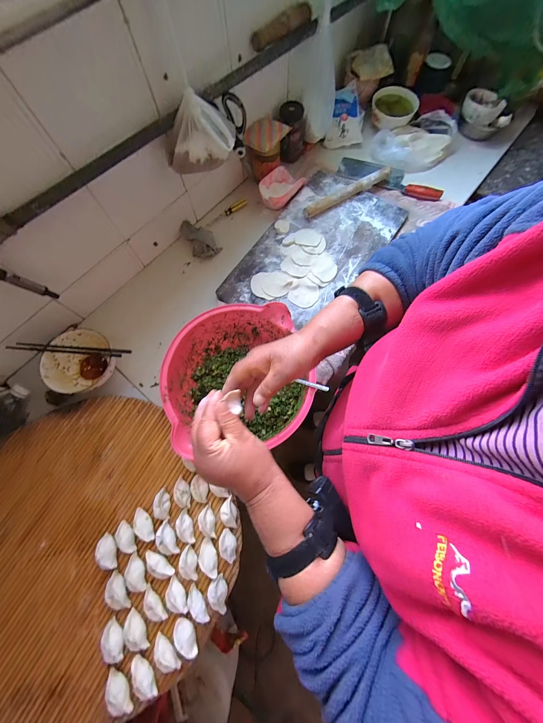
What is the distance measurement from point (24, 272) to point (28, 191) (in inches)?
6.34

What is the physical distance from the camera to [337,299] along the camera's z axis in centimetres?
36.0

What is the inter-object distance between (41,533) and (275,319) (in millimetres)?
595

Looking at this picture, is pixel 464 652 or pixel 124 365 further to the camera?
pixel 124 365

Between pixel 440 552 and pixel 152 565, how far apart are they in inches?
18.35

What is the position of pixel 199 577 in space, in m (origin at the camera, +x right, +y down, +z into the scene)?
(-0.127, 0.384, 0.466)

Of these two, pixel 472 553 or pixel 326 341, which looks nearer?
pixel 472 553

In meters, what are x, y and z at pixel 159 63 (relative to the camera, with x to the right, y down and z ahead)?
(-0.187, -0.496, 0.437)

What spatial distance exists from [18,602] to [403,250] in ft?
2.729

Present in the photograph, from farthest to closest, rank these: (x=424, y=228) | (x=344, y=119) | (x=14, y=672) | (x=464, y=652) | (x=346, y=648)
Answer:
(x=344, y=119) > (x=14, y=672) > (x=424, y=228) > (x=346, y=648) > (x=464, y=652)

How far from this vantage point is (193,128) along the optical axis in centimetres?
47.9

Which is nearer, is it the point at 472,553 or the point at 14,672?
the point at 472,553

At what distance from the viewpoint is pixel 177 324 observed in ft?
2.087

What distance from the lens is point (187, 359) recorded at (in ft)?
1.845

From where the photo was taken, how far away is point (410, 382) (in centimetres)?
24.5

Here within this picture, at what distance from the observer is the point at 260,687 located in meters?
1.029

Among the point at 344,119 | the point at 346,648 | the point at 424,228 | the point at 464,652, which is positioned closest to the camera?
the point at 464,652

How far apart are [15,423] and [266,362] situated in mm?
564

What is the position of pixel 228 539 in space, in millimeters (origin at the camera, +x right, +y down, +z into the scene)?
(-77, 317, 468)

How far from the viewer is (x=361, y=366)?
0.326 meters

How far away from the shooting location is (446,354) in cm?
23.3

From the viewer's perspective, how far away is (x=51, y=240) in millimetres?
491

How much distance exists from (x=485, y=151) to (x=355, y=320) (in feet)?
3.252
